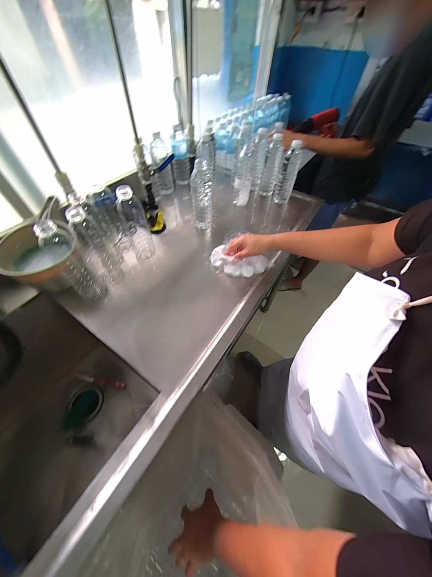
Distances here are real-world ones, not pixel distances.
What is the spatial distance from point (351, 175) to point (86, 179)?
4.434 feet

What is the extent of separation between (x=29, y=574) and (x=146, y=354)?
0.306 meters

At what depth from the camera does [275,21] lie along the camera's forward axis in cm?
104.4

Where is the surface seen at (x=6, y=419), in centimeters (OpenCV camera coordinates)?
(-67.7, 42.4, 65.2)

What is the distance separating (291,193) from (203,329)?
2.158 feet

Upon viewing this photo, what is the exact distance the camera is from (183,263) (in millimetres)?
629

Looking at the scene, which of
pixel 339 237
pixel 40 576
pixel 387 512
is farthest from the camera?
pixel 339 237

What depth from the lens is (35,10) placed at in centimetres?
55.2

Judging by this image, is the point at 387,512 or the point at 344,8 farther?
the point at 344,8

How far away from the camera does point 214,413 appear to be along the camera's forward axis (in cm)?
49.1

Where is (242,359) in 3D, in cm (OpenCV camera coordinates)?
(15.5, 41.9, 119.6)

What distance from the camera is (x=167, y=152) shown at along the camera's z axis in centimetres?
75.7

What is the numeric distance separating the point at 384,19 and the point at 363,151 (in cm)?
43.6

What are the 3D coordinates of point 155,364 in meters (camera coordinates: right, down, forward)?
(-0.133, 0.166, 0.439)

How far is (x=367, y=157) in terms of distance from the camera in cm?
85.4

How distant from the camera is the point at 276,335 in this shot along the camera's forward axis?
162.5cm

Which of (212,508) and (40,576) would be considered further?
(212,508)

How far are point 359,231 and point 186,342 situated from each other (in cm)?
43.6

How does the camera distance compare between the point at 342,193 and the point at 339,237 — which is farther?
the point at 342,193

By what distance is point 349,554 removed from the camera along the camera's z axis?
7.53 inches

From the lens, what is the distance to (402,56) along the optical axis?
0.629 meters

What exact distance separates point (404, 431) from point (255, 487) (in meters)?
0.391

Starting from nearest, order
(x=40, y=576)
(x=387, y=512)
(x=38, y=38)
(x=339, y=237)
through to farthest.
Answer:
1. (x=387, y=512)
2. (x=40, y=576)
3. (x=339, y=237)
4. (x=38, y=38)
